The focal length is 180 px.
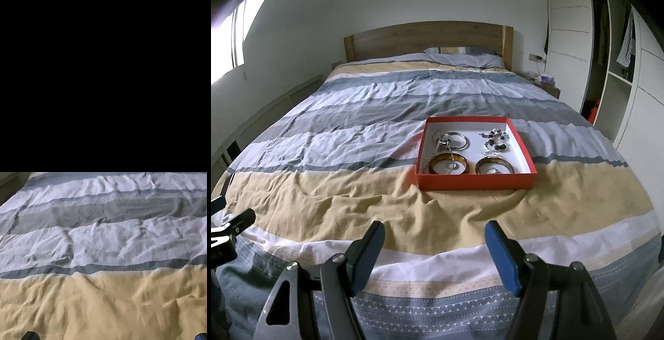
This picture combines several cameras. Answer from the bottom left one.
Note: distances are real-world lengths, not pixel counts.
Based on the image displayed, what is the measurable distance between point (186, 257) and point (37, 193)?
851mm

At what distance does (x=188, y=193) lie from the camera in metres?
0.610

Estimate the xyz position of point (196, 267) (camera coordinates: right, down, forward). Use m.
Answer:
(0.166, 0.016, 0.298)

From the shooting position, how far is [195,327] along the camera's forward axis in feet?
0.676

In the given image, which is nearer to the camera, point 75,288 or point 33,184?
point 75,288

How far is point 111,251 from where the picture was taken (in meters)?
0.382

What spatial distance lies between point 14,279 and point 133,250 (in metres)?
0.258

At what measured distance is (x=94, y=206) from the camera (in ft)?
1.960

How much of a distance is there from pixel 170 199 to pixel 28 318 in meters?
0.541

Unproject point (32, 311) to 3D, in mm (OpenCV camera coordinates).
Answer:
(-121, 90, 285)

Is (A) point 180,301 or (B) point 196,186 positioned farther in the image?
(B) point 196,186

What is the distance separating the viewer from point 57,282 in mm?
329

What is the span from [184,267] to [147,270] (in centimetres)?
6.7

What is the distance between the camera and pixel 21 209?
0.728 m

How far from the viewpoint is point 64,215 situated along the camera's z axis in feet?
1.888

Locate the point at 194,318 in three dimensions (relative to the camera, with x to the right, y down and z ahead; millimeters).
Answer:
(123, 81, 217)

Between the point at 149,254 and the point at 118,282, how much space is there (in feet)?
0.299

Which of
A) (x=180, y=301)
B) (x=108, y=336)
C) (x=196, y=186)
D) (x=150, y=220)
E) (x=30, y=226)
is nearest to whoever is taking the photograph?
(x=108, y=336)

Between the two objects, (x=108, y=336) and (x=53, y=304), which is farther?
(x=53, y=304)

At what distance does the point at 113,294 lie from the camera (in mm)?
283

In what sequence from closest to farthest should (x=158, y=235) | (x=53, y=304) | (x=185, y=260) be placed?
1. (x=53, y=304)
2. (x=185, y=260)
3. (x=158, y=235)

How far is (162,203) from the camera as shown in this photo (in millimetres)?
544

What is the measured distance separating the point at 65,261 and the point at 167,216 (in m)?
0.288
